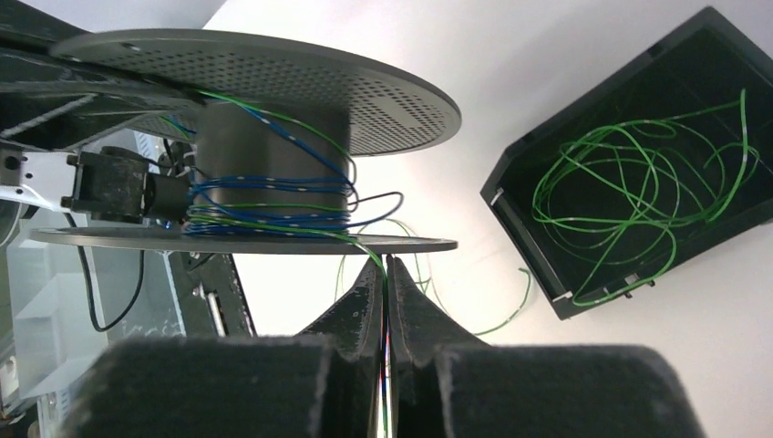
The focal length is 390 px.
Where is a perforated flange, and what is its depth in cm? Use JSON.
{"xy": [266, 70], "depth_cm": 14.5}
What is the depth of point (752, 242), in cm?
26.7
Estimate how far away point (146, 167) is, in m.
0.486
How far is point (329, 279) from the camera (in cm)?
43.7
